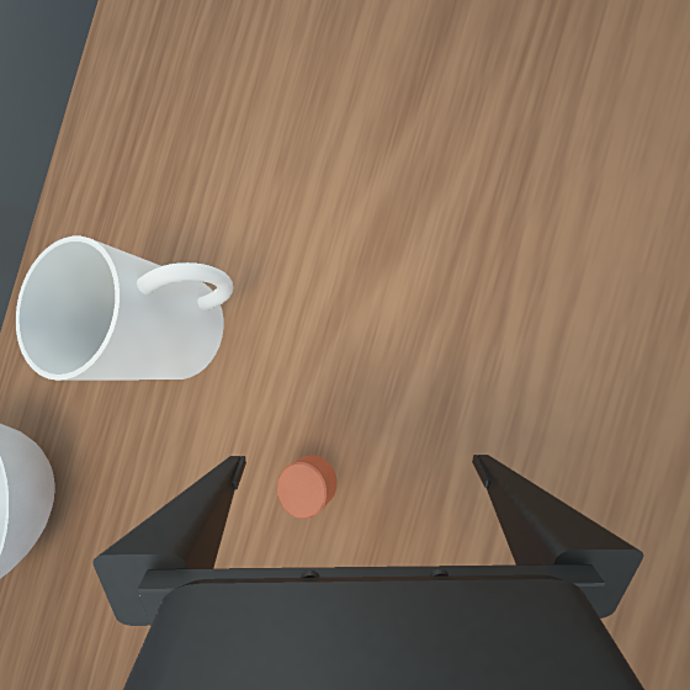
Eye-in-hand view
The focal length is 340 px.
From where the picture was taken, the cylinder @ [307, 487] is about 20 cm away.
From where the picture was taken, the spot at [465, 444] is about 20 cm away.
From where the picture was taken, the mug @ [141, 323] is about 19 cm away.
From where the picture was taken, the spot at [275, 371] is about 24 cm away.
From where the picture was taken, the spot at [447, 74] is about 22 cm away.
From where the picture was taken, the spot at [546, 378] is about 19 cm away.
